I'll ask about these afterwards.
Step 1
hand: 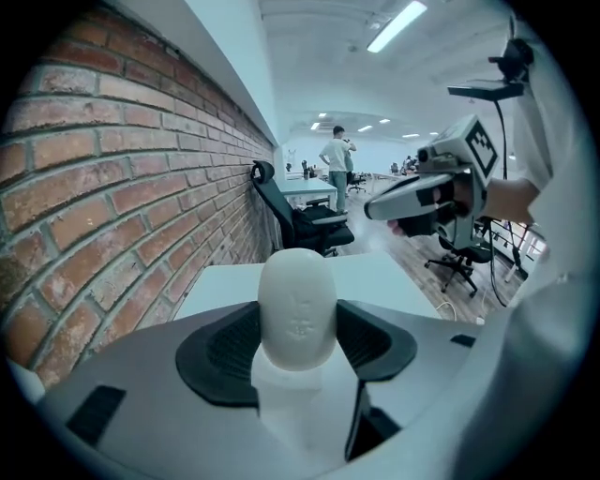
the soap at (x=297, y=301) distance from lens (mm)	84
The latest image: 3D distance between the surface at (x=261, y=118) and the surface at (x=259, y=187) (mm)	624
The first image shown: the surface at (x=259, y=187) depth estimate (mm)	826
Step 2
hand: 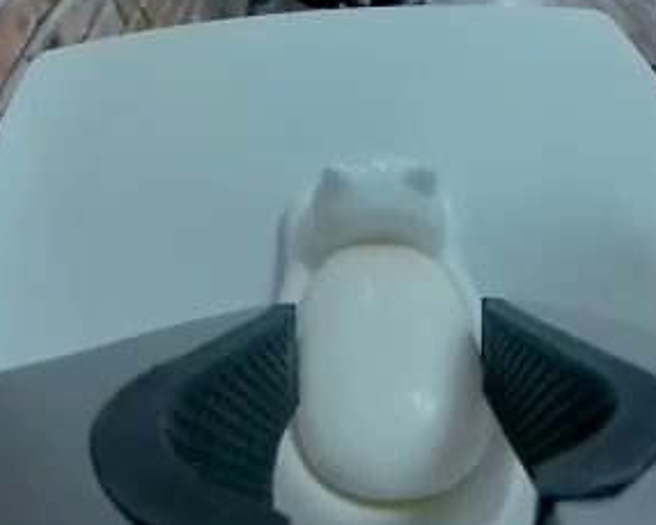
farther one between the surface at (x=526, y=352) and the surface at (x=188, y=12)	surface at (x=188, y=12)
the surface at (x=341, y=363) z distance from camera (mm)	108
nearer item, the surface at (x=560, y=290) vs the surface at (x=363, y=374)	surface at (x=363, y=374)
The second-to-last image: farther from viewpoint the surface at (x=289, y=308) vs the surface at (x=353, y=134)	surface at (x=353, y=134)
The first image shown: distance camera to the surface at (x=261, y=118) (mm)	895
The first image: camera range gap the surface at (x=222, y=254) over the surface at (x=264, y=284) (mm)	435
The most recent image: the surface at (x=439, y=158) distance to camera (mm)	193
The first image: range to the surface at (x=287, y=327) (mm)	82
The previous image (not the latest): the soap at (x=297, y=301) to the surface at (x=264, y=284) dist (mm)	25
